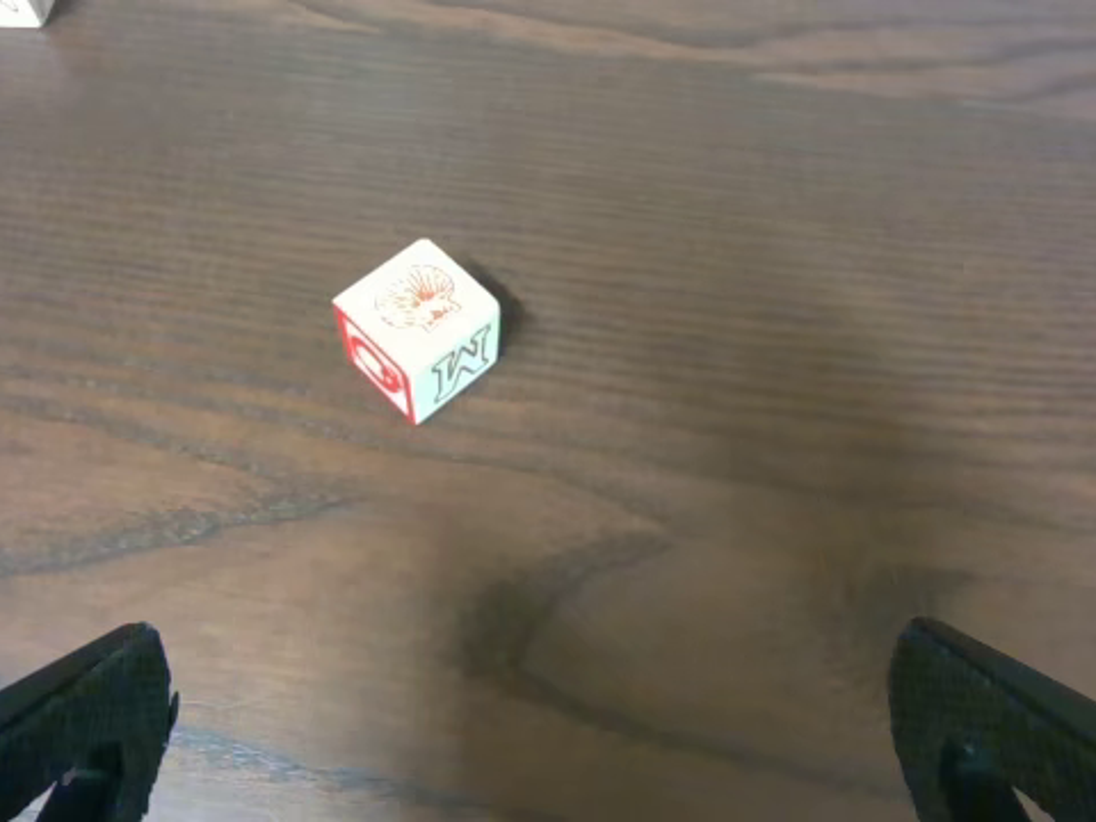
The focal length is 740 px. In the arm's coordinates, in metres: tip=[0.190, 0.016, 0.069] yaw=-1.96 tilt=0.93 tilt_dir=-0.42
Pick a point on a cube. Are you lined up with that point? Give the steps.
Cube: at (416, 311)
Where the gripper would land if lowered vertically: (500, 738)
Offset right in the picture ≈ -0.023 m
Offset up in the picture ≈ 0.093 m
Picture right, in the arm's axes = (cos(yaw), sin(yaw)) = (cos(-1.96), sin(-1.96)) = (-0.379, -0.925)
Picture up, in the arm's axes = (-sin(yaw), cos(yaw)) = (0.925, -0.379)
Move = offset right × picture right + offset up × picture up = -0.023 × (-0.379, -0.925) + 0.093 × (0.925, -0.379) = (0.095, -0.014) m
Target = tip + move = (0.190, 0.016) + (0.095, -0.014) = (0.285, 0.002) m
Length of the move = √(0.095² + (-0.014)²) = 0.096 m
Lined up (within 0.02 m)? 0.096 ≥ 0.02, so no
